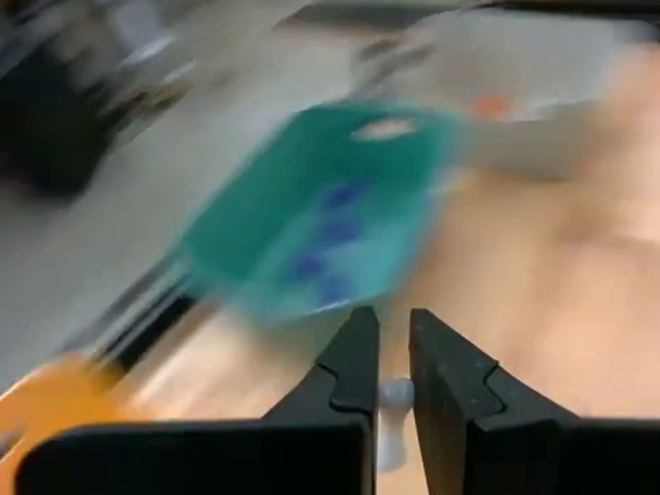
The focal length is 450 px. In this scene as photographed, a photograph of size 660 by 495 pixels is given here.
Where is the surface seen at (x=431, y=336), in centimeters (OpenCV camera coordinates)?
(2.0, 1.8, 8.8)

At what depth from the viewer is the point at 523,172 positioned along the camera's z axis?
0.378m

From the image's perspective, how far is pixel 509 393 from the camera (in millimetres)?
64

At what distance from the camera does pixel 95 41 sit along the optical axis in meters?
3.035

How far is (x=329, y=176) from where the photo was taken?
423 mm

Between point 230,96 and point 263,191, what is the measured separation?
96.33 inches

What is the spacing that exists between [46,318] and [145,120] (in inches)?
54.59

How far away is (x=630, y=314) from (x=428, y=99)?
1.021 feet

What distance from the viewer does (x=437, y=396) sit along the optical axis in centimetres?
7.0

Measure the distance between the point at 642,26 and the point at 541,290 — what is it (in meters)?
0.399

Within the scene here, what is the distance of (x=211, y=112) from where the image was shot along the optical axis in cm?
253.0

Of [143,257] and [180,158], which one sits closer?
[143,257]

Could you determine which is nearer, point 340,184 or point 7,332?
point 340,184

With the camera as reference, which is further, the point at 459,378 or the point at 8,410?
the point at 8,410

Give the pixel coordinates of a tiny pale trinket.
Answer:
(391, 395)

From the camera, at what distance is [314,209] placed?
1.344 ft

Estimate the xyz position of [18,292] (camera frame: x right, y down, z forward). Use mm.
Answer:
(-1238, 178, 1823)

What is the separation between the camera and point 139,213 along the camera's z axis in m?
2.003
